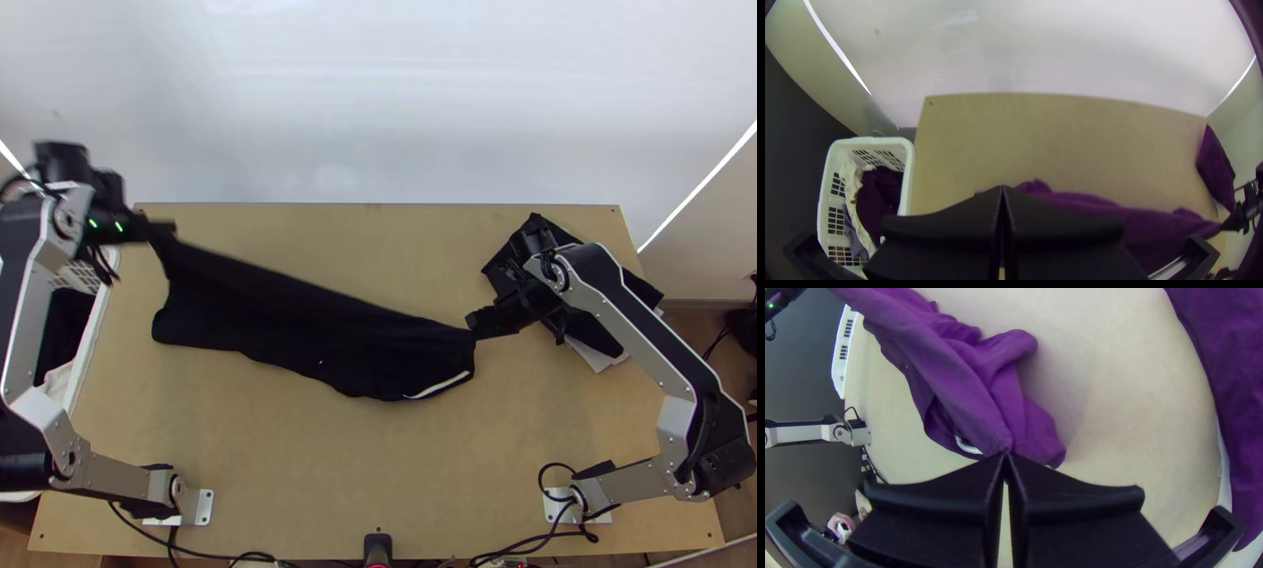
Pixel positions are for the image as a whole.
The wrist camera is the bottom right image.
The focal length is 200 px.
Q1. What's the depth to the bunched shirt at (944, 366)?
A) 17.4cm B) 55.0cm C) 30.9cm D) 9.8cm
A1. A) 17.4cm

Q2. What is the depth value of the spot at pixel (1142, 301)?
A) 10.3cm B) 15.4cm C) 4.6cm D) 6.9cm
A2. B) 15.4cm

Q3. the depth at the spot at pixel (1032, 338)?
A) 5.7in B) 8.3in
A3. B) 8.3in

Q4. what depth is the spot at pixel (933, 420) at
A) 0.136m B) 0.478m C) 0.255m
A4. C) 0.255m

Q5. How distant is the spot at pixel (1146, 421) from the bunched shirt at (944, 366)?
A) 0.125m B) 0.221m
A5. B) 0.221m

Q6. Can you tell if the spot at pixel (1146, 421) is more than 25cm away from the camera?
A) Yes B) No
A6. B) No

